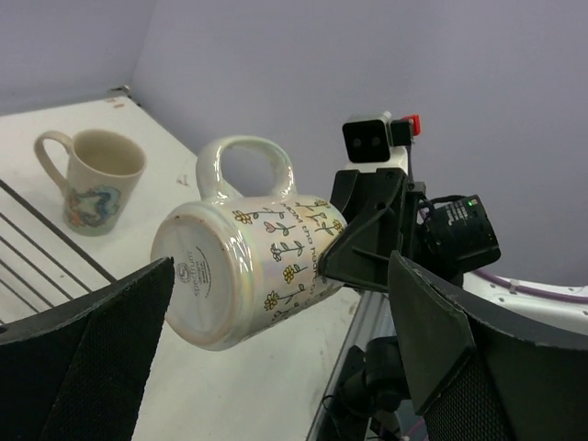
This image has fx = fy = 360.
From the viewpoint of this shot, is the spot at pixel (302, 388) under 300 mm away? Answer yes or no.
No
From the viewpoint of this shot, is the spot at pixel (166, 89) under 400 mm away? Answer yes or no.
No
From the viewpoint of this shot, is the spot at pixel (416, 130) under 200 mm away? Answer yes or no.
No
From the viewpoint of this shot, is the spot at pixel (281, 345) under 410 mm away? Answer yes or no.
No
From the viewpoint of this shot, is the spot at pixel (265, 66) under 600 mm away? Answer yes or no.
No
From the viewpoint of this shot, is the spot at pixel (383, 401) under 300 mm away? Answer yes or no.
No
